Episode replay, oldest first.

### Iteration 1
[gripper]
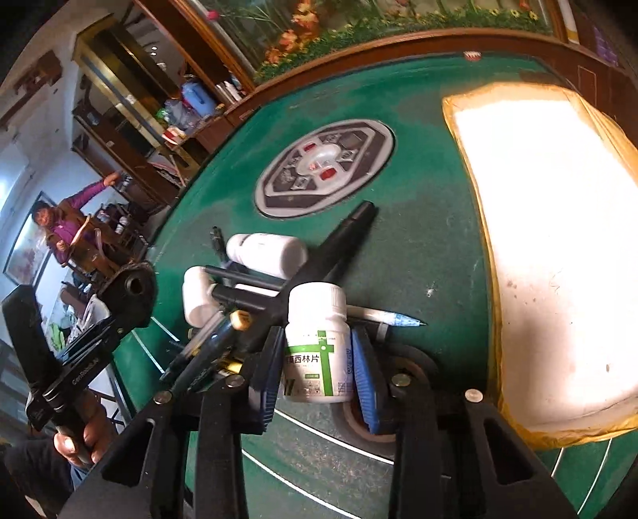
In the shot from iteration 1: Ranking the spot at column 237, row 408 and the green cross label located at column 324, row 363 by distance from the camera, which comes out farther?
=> green cross label located at column 324, row 363
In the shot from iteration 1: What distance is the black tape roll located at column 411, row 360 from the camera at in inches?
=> 4.6

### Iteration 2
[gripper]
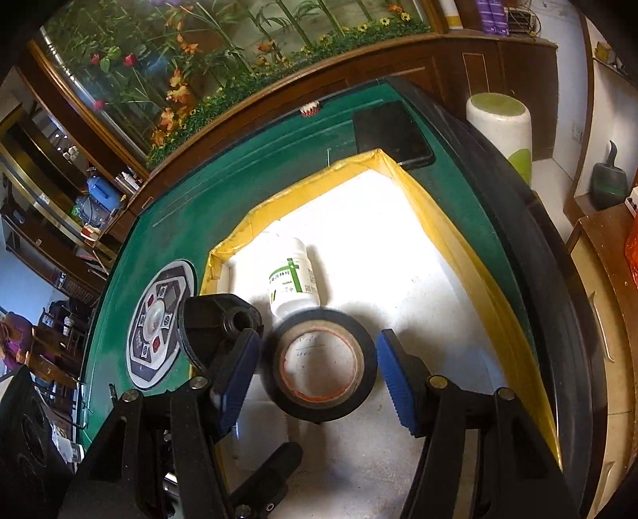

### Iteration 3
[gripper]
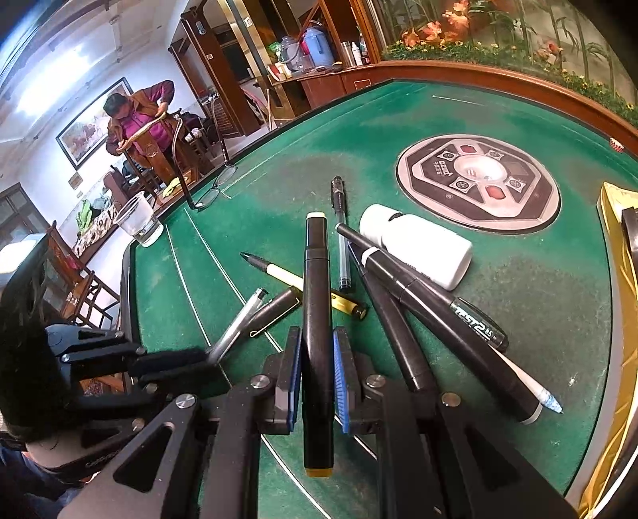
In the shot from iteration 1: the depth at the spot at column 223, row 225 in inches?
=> 12.5
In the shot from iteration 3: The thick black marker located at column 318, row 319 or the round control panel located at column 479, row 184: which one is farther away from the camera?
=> round control panel

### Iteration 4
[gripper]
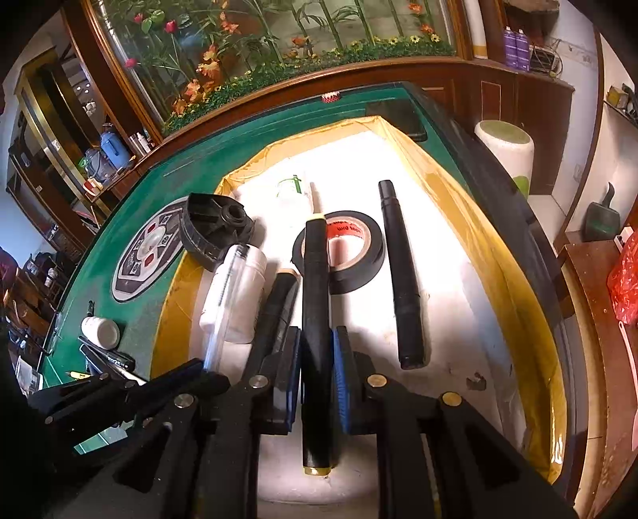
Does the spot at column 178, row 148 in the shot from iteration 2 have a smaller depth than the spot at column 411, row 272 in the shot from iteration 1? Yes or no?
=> No
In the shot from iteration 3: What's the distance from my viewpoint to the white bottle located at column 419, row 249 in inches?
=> 5.5
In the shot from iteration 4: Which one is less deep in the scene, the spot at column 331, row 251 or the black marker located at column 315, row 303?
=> black marker located at column 315, row 303
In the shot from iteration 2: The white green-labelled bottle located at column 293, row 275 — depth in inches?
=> 6.4
